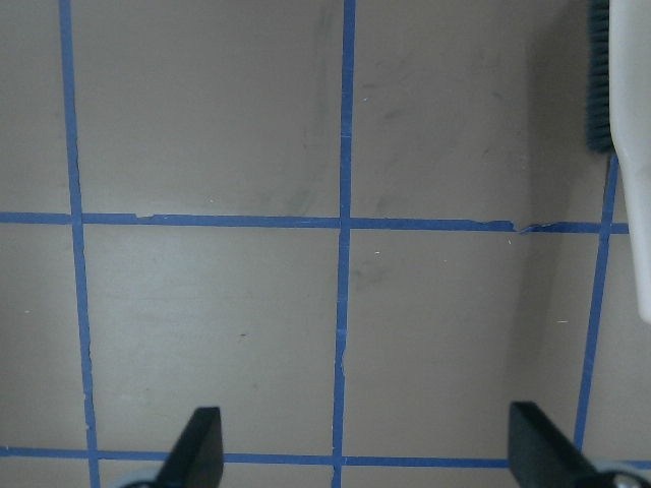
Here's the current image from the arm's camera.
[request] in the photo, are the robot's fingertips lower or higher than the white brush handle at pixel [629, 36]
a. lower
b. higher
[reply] a
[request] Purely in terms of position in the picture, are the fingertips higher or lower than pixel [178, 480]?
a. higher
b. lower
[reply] a
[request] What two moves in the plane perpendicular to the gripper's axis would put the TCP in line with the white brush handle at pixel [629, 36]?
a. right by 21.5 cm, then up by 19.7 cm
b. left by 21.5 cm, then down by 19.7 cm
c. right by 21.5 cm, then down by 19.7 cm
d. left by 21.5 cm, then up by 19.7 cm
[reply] a
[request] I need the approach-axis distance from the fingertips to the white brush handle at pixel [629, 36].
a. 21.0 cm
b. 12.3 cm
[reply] a
